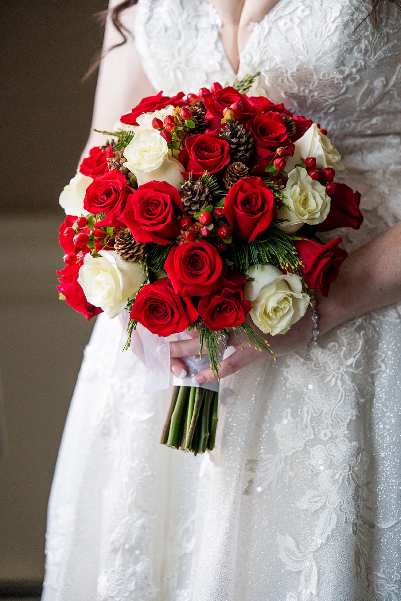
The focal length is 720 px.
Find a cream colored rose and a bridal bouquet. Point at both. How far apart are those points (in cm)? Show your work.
Cream colored rose: at (274, 299), depth ~ 71.5 cm
Bridal bouquet: at (204, 227), depth ~ 69.9 cm
Offset across the image ~ 9.9 cm
Depth offset = 71.5 - 69.9 = 1.6 cm
Total distance = sqrt(offset across the image**2 + depth offset**2) = sqrt(9.9**2 + 1.6**2) = 10.0 cm
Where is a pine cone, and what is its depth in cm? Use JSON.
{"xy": [238, 140], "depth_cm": 73.9}
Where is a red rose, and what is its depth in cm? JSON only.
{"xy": [163, 309], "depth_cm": 71.1}
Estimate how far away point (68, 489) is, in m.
0.991
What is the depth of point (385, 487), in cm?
81.5
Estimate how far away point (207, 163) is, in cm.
71.9
